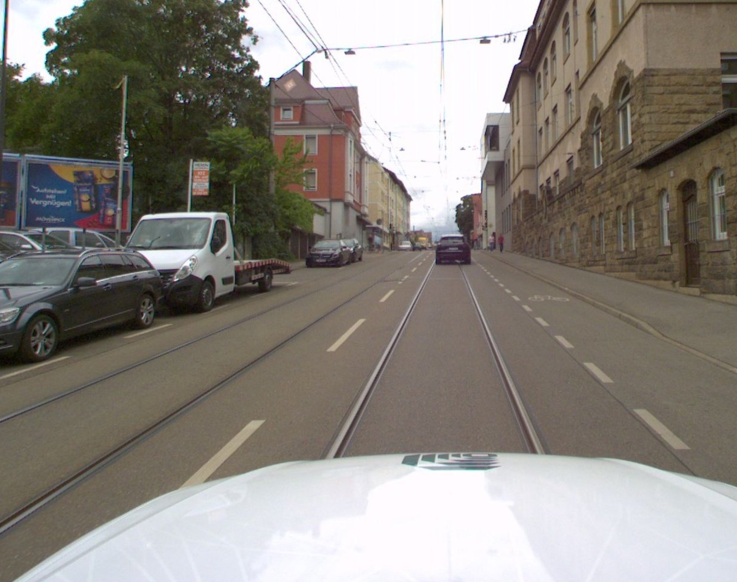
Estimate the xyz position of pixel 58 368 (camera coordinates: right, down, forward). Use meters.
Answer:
(-3.76, 0.90, 7.92)

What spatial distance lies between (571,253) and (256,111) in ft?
62.2

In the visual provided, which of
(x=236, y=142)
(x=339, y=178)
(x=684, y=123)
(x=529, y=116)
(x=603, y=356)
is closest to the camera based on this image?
(x=603, y=356)

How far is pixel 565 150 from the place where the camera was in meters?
30.7

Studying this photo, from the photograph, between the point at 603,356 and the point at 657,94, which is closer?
the point at 603,356

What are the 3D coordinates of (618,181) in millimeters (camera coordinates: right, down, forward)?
(8206, -3491, 17823)

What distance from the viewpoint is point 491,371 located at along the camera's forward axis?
21.7ft

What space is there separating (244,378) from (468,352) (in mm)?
2867

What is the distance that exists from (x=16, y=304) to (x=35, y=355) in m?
0.71

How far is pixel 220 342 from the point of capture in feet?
29.7

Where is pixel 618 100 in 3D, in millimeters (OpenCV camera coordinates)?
(8484, -6317, 18186)

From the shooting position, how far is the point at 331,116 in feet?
172

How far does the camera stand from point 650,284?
15.2 metres

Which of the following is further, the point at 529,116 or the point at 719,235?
the point at 529,116

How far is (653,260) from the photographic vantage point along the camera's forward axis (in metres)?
15.0

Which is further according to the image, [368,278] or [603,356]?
[368,278]

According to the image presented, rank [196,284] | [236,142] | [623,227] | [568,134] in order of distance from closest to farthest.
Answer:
[196,284]
[623,227]
[236,142]
[568,134]

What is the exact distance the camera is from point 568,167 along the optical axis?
3076cm

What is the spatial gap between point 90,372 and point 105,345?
2.07m

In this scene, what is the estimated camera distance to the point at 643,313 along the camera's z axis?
33.9 ft

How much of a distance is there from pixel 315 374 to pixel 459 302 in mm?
7091

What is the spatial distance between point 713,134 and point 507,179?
4283cm

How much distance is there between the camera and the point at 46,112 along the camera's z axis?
26.9 meters
